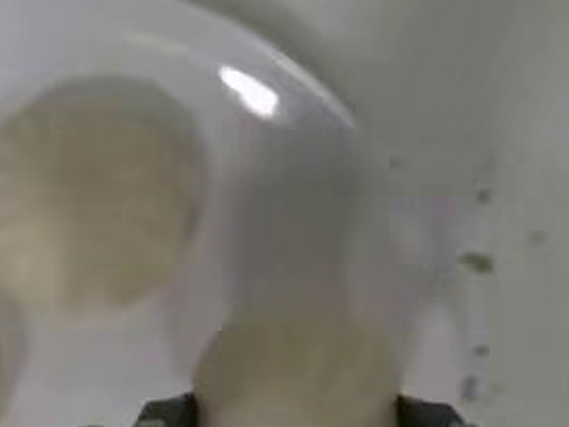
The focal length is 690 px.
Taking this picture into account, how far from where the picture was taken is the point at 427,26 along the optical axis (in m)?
0.356

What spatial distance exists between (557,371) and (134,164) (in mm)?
247

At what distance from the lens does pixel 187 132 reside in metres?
0.310

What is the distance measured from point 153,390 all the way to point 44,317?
5.9cm

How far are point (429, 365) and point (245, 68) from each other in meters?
0.173

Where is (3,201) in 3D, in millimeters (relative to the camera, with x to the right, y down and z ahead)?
(-120, -5, 289)

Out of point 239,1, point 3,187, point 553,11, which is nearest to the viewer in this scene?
point 3,187

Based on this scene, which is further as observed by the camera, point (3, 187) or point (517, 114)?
point (517, 114)

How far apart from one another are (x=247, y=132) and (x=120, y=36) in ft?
0.233

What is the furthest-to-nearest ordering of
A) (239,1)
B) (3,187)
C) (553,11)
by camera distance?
(553,11) > (239,1) > (3,187)

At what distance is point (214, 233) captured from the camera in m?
0.318

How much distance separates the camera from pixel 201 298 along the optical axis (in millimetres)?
315

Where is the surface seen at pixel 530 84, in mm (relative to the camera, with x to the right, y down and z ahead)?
(130, -68, 371)

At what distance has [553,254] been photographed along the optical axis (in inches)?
14.59

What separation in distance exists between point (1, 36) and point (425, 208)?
0.700 feet

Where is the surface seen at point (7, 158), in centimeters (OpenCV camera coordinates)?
(-11.9, -2.4, 29.1)

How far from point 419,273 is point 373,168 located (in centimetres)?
5.8

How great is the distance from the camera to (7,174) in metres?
0.290

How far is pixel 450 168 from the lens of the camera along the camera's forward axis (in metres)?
0.357

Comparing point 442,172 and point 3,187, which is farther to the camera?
point 442,172

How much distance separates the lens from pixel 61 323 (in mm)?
300

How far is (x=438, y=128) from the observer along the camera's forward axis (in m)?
0.356
